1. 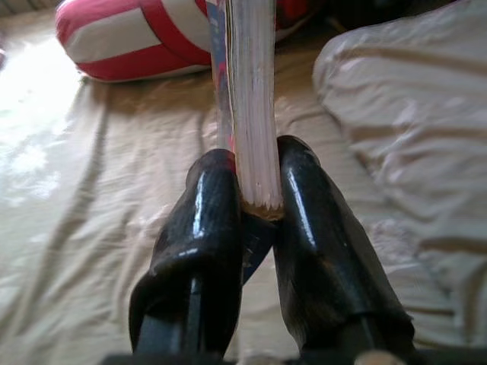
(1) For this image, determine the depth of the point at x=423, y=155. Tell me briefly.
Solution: About 36.1 centimetres from the camera.
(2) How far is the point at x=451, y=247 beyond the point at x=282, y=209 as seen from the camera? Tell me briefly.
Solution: Roughly 23.6 centimetres.
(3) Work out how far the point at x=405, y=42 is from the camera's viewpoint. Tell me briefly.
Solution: I'd say 48.5 centimetres.
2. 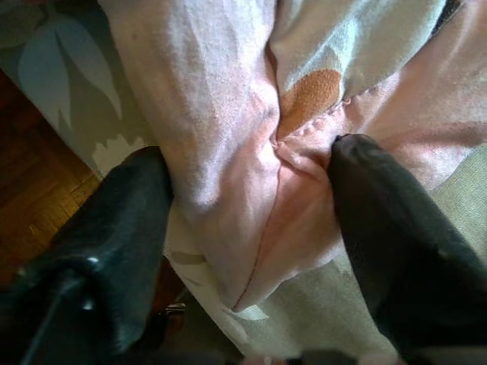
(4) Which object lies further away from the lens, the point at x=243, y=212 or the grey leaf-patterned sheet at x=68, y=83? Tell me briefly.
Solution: Looks like the grey leaf-patterned sheet at x=68, y=83.
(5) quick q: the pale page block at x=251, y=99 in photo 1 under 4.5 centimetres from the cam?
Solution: no
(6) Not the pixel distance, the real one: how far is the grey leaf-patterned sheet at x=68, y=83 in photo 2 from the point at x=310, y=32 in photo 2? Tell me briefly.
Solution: 9.2 centimetres
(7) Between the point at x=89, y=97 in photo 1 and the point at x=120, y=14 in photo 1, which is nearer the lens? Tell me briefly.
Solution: The point at x=120, y=14 in photo 1 sits closer.
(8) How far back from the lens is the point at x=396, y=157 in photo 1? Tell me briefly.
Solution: I'd say 38.6 centimetres.
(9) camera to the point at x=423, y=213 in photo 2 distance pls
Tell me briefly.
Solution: It's 6.1 centimetres away.
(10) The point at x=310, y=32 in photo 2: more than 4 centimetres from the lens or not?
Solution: yes
